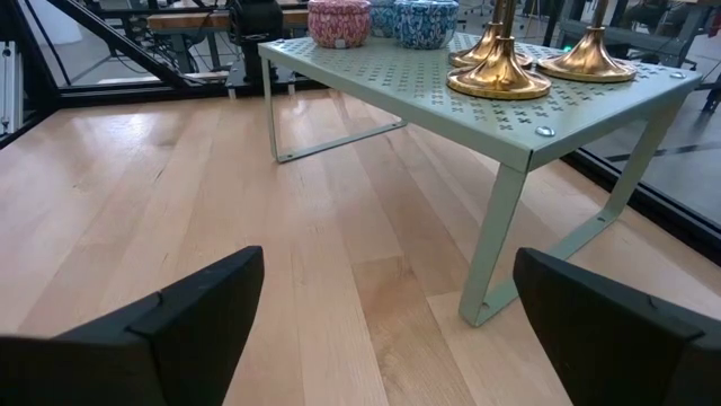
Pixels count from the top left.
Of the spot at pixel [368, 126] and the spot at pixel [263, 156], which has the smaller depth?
the spot at pixel [263, 156]
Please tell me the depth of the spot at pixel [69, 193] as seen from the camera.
39.6 cm
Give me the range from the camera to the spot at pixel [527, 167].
17.3 cm
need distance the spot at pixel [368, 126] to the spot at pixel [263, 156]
16.6 cm
